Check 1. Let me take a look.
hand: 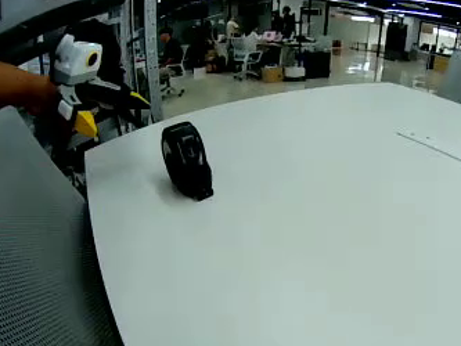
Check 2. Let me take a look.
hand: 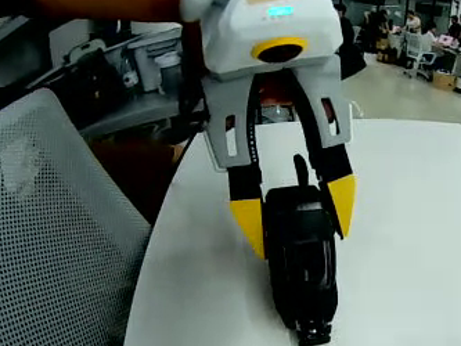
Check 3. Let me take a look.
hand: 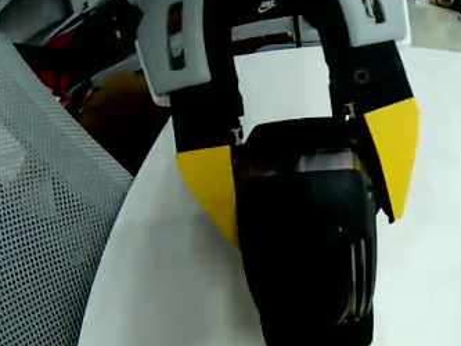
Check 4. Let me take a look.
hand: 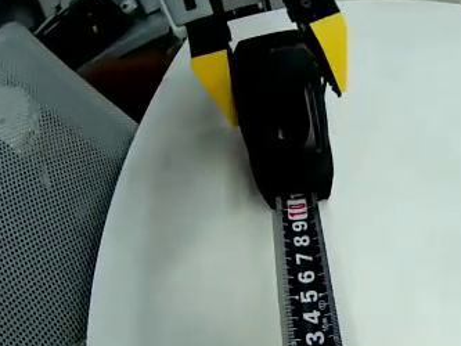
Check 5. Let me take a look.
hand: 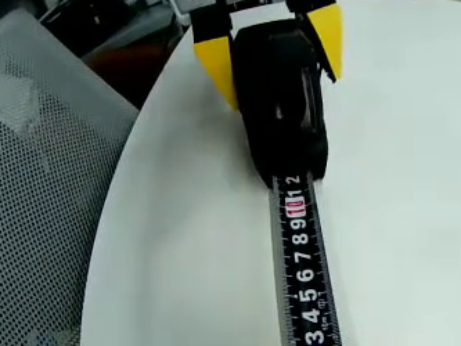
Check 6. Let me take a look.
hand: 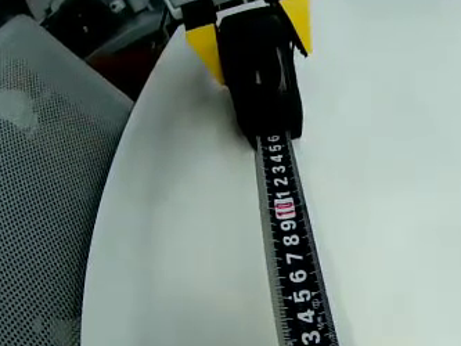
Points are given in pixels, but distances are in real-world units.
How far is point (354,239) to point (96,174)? Roughly 0.26 m
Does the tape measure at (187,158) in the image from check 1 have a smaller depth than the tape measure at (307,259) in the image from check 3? No
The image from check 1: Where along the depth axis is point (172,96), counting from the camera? Roughly 4.74 m
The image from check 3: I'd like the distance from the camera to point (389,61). Roughly 0.09 m
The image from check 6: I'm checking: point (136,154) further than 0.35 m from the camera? No
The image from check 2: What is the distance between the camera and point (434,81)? Roughly 3.58 m
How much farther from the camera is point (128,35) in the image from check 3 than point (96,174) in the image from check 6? 0.75 m
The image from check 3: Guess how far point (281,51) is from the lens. Roughly 0.42 m
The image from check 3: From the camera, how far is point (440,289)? Roughly 0.11 m
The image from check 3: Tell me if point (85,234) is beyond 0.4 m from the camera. No
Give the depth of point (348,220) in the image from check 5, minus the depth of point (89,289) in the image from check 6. -0.04 m
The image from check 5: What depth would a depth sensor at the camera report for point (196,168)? Roughly 0.22 m
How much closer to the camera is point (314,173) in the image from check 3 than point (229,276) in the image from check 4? 0.07 m
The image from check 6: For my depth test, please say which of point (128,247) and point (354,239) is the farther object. Point (128,247)
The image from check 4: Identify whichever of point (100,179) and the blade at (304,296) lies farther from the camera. Point (100,179)
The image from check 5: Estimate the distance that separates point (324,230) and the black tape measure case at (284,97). Roughly 0.08 m
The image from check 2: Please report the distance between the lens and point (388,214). Roughly 0.28 m
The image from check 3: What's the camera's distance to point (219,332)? Roughly 0.13 m
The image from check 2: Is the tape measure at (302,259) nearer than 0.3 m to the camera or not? Yes
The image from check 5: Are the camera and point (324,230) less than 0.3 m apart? Yes
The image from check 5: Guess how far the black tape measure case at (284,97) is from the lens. Roughly 0.15 m
